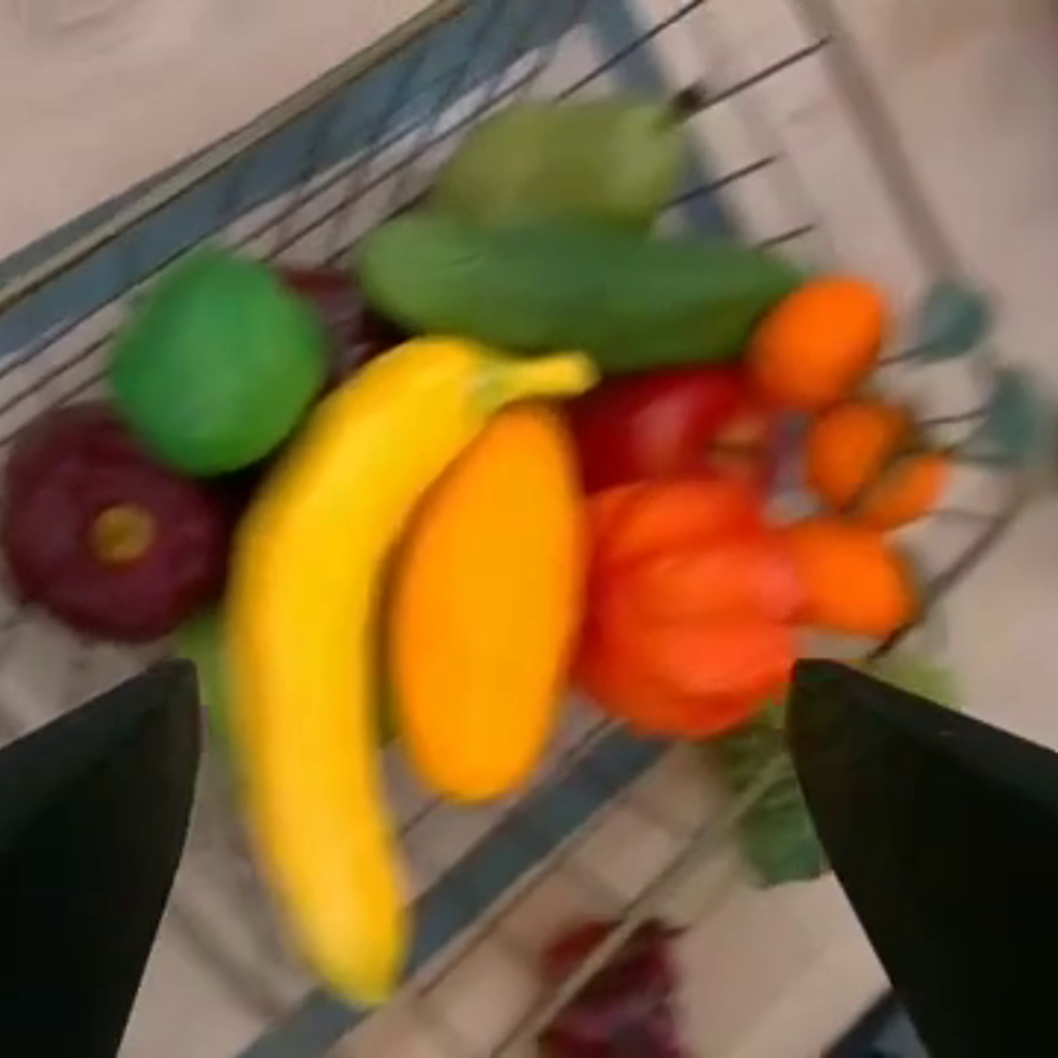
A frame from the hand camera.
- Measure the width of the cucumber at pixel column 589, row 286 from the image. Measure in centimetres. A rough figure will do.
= 4
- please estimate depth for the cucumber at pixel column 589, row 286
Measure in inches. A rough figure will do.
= 10
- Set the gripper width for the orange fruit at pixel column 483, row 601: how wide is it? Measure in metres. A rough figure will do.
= 0.05
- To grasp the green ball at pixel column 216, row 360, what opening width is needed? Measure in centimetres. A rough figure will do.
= 4
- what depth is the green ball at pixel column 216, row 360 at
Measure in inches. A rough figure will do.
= 8
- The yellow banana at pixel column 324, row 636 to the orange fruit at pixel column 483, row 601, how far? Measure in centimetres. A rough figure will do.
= 4
